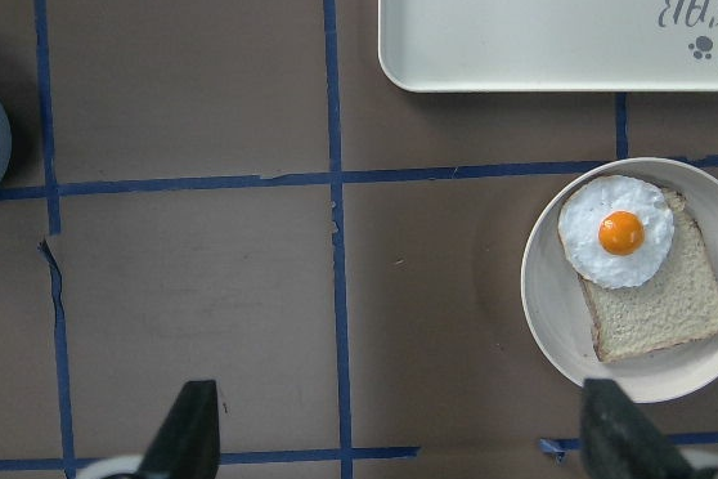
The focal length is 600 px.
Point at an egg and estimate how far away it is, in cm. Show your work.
Pixel: (615, 227)
Edges: (559, 231), (673, 231)
Apparent span = 673 - 559 = 114 px
Actual span ≈ 9.1 cm
Depth = focal length × actual span / apparent span = 600 × 9.1 / 114 = 47.9 cm
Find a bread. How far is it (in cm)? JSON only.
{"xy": [677, 308], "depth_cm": 48.4}
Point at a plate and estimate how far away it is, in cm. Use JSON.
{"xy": [663, 375], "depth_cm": 49.2}
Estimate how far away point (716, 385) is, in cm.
50.6
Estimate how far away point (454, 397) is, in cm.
50.8
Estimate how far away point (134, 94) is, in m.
0.498
